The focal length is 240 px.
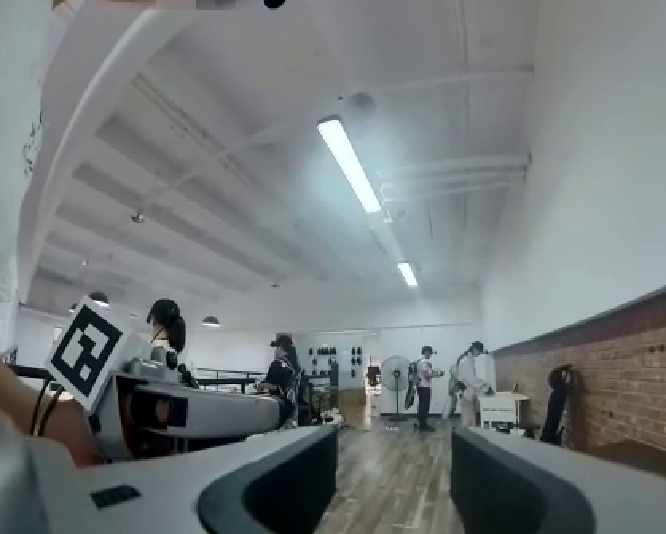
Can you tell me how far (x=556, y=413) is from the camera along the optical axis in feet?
3.09

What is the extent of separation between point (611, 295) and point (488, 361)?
4.08 m

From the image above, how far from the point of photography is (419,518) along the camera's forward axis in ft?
3.63

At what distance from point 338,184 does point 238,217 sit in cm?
172.6

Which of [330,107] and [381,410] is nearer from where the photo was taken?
[330,107]

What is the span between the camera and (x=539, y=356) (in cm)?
172.5

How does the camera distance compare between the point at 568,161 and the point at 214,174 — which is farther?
the point at 214,174

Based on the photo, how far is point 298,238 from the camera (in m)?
4.11

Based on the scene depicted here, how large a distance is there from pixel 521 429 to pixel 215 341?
234.17 inches

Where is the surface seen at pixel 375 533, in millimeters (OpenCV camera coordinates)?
(176, 1816, 1033)

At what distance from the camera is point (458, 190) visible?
77.08 inches

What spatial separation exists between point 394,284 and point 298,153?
329.8cm

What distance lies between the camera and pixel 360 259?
4502mm

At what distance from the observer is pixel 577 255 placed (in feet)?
3.09

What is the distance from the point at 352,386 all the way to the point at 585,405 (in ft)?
13.56

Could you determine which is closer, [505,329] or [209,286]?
[505,329]

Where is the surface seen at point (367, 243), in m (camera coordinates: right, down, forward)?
(0.559, -0.405, 4.005)

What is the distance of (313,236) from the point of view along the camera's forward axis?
13.212ft

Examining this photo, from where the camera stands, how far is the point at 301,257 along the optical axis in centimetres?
472.1

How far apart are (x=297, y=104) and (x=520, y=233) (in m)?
2.35

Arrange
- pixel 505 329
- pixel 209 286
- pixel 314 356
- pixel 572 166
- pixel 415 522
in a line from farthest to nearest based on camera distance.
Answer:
1. pixel 209 286
2. pixel 314 356
3. pixel 505 329
4. pixel 415 522
5. pixel 572 166

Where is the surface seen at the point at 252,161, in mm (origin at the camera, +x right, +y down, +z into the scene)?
(-928, -1191, 2728)

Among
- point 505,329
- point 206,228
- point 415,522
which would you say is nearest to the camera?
point 415,522
